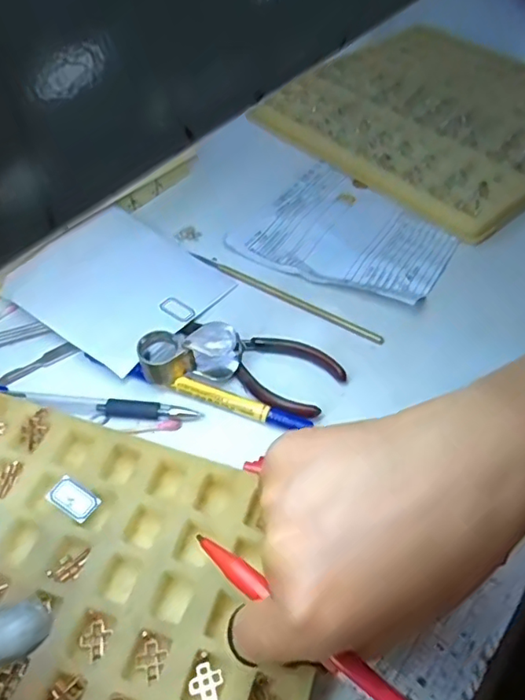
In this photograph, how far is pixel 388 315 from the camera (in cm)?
36.5

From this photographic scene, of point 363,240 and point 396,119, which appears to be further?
point 396,119

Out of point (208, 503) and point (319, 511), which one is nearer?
point (319, 511)

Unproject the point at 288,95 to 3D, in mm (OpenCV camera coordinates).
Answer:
(24, -236, 520)

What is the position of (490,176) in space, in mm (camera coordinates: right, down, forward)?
(179, -136, 441)

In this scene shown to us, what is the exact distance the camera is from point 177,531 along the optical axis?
261mm

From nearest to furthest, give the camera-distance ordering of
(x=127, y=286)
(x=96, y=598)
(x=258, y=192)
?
(x=96, y=598)
(x=127, y=286)
(x=258, y=192)

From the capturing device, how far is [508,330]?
363 millimetres

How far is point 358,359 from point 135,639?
19.8cm

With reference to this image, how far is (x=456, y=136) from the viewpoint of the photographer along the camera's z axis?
0.474 metres

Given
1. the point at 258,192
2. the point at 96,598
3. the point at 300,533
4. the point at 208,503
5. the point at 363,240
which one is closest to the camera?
the point at 300,533

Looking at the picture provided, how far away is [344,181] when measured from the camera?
1.515 feet

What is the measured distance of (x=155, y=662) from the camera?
0.771 ft

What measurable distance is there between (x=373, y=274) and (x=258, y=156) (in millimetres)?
171

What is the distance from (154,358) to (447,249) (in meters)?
0.230

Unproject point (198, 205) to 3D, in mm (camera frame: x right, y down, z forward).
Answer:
(-51, -114, 443)

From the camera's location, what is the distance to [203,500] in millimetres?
284

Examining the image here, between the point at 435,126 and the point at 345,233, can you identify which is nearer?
the point at 345,233

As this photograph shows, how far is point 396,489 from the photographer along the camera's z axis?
0.593ft

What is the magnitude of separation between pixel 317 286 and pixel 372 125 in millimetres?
191

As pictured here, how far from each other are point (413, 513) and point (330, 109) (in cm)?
42.1

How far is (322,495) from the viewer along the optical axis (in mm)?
186

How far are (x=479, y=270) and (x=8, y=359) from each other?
1.062 feet
